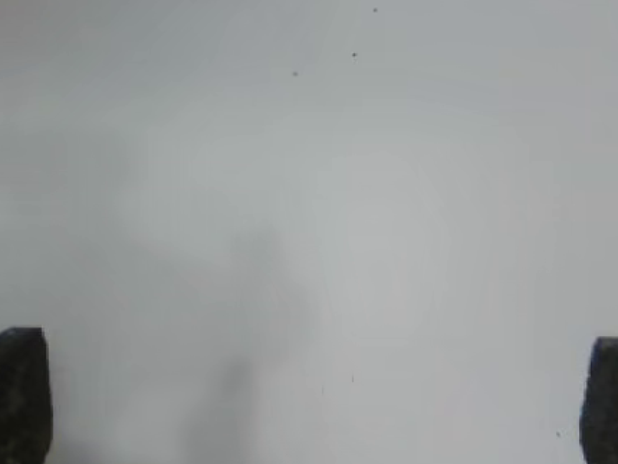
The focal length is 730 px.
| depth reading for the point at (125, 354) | 35.1 centimetres |
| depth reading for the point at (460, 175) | 38.6 centimetres |
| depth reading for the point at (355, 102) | 40.8 centimetres |
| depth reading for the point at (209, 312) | 35.8 centimetres |
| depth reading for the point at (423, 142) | 39.6 centimetres |
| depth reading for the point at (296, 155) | 39.5 centimetres |
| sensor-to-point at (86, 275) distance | 36.9 centimetres |
